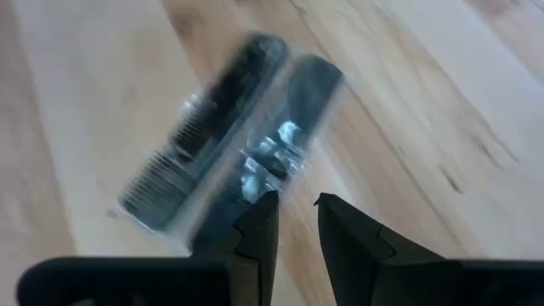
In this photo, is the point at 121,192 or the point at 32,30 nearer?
the point at 121,192

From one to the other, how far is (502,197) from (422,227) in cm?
4.5

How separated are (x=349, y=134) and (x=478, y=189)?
0.229 ft

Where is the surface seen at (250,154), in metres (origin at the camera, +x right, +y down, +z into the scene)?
(-0.012, 0.000, 0.146)

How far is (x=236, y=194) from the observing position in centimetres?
13.9

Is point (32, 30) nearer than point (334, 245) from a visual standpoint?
No

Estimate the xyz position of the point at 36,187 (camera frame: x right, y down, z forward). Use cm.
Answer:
(-12.3, 1.7, 14.2)

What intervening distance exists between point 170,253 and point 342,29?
0.526 ft

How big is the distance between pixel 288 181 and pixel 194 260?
107 millimetres

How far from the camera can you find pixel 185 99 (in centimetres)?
15.7

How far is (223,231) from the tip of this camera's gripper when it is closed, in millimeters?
46

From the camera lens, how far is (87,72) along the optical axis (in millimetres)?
164

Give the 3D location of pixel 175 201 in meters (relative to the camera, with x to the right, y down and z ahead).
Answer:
(-0.049, 0.024, 0.138)

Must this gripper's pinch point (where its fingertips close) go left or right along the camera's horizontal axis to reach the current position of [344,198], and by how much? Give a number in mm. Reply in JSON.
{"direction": "right", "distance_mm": 25}

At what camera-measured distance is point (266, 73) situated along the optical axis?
16.1cm

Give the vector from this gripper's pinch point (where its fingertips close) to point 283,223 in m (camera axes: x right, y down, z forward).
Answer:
(-0.005, 0.015, 0.025)

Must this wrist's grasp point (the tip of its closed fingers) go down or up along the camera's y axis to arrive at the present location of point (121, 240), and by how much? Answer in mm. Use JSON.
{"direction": "down", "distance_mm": 23}

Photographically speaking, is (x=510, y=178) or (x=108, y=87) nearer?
(x=510, y=178)

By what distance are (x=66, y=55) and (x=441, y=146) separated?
225mm

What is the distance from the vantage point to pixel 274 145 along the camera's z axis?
0.15 m

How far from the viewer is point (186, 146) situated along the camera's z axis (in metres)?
0.15

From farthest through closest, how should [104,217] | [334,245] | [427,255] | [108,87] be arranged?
[108,87] → [104,217] → [334,245] → [427,255]

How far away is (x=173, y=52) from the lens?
0.17m

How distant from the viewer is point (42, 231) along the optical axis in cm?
13.5

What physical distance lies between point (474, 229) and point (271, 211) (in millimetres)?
110

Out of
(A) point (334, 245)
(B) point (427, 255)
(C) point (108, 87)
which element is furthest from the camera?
(C) point (108, 87)

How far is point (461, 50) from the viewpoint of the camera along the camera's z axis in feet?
0.54
